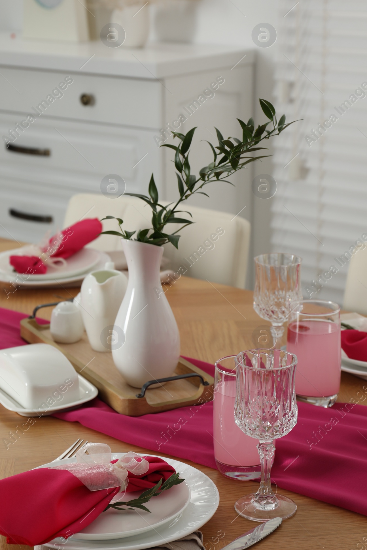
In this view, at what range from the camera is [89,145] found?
8.58 ft

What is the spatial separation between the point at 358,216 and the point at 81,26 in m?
1.33

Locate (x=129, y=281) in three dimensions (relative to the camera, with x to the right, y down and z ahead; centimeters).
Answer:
(-8, 1, 102)

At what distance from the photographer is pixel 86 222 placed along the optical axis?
160cm

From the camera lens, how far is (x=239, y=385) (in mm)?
746

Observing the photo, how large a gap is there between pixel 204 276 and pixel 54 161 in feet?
3.95

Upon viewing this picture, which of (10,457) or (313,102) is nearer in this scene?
(10,457)

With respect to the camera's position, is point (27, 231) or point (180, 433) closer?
point (180, 433)

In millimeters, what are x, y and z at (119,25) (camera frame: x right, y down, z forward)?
(-242, -950, 2733)

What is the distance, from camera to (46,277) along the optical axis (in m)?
1.50

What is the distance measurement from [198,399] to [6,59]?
2061mm

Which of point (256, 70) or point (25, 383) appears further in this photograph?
point (256, 70)

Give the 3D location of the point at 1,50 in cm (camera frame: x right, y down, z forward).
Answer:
(-68, -84, 271)

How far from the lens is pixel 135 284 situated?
101cm

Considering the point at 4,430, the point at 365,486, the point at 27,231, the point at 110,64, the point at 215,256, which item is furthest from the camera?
the point at 27,231

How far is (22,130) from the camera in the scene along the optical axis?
2780 mm

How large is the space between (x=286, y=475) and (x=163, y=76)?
5.79 ft

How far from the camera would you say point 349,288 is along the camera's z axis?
1.59m

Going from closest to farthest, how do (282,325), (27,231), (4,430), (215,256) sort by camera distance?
(4,430), (282,325), (215,256), (27,231)

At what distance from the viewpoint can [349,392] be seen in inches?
41.8

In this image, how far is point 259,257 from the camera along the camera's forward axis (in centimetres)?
115

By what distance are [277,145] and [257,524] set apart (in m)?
2.13

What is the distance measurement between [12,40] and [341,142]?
1.41m
